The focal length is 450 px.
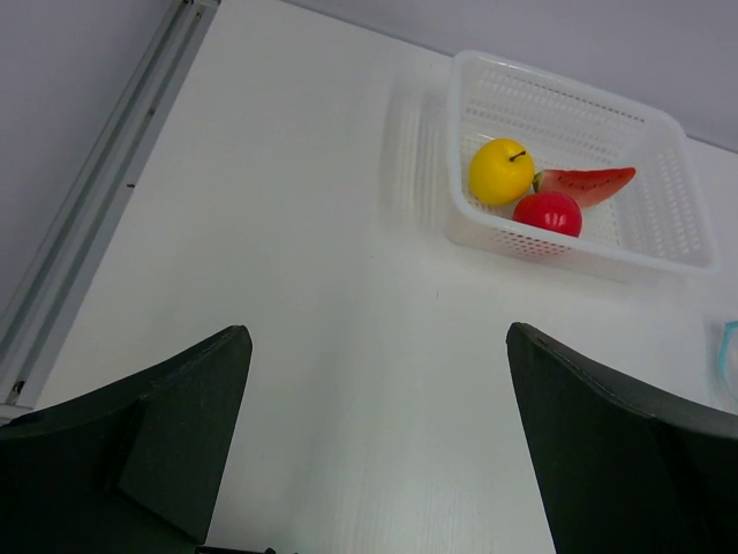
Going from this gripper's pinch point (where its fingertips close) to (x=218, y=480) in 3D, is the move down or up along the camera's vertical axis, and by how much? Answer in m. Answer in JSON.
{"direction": "down", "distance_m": 0.035}

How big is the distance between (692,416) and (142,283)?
46.0 cm

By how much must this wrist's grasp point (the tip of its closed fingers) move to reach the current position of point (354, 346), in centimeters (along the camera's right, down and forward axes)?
(-2.2, 5.2, 31.8)

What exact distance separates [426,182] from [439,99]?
0.163m

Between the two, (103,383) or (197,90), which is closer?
(103,383)

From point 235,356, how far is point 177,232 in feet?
1.246

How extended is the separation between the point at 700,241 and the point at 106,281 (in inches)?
26.30

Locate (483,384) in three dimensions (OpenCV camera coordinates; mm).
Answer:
(117, 115, 485)

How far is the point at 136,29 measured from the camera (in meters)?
0.545

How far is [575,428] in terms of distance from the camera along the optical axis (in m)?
0.098

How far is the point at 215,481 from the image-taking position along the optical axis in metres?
0.119

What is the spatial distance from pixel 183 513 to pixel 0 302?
42.6 cm

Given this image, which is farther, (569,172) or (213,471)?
(569,172)

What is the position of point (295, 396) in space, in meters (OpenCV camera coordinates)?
(-0.076, 0.113, 0.430)

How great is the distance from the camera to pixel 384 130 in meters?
0.609

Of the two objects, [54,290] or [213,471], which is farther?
[54,290]

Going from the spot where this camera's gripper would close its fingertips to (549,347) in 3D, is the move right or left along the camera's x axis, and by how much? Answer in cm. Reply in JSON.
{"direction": "right", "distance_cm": 4.4}

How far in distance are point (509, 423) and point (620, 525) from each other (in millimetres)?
420

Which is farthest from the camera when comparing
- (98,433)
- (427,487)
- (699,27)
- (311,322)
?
(699,27)

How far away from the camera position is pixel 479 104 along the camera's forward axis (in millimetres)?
623

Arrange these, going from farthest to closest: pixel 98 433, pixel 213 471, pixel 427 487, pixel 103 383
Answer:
pixel 427 487
pixel 103 383
pixel 213 471
pixel 98 433

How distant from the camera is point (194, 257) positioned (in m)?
0.463

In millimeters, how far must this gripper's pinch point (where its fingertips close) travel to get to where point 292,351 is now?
315

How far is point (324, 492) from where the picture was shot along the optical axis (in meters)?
0.401

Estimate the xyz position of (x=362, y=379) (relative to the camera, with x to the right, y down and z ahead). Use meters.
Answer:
(-0.012, 0.102, 0.454)

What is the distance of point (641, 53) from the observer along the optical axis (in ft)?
2.292

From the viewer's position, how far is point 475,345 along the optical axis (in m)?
0.503
